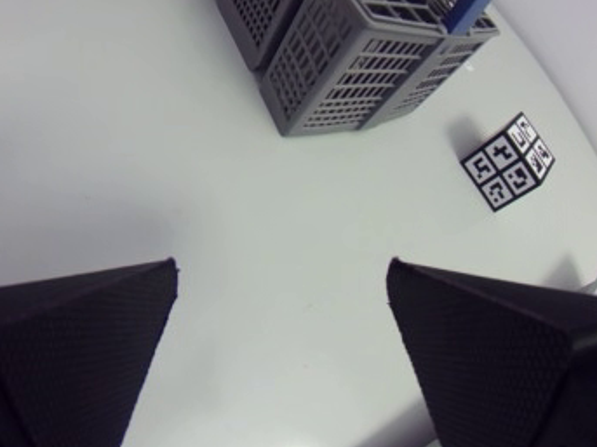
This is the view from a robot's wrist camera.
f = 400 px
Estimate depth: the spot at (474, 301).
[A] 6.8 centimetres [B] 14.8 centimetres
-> [A] 6.8 centimetres
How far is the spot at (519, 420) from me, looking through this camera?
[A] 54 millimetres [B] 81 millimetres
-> [A] 54 millimetres
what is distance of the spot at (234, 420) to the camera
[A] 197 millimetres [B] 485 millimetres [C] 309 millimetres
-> [A] 197 millimetres
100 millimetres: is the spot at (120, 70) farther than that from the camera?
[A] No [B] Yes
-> [B] Yes
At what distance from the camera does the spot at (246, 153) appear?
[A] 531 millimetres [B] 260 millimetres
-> [B] 260 millimetres
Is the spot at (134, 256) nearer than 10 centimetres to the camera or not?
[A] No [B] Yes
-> [A] No
